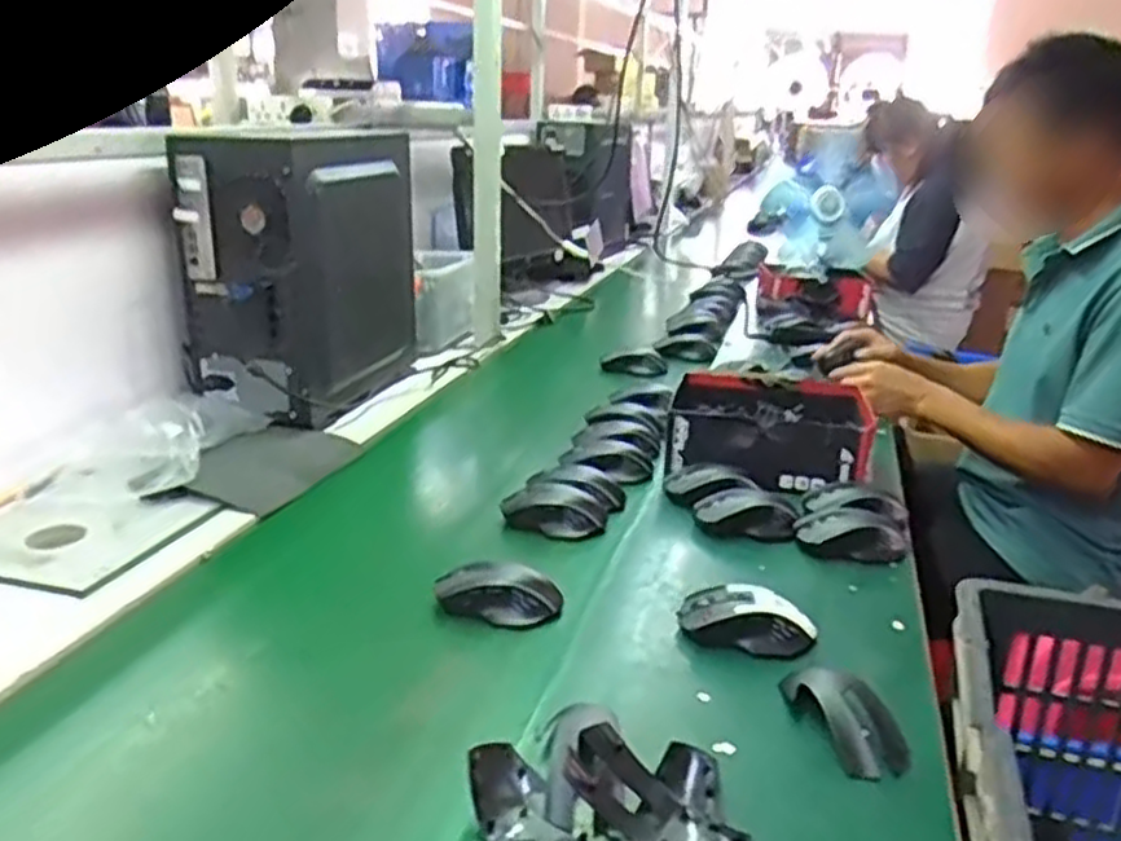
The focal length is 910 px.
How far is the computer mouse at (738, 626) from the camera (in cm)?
80.2
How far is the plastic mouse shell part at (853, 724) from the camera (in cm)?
68.6
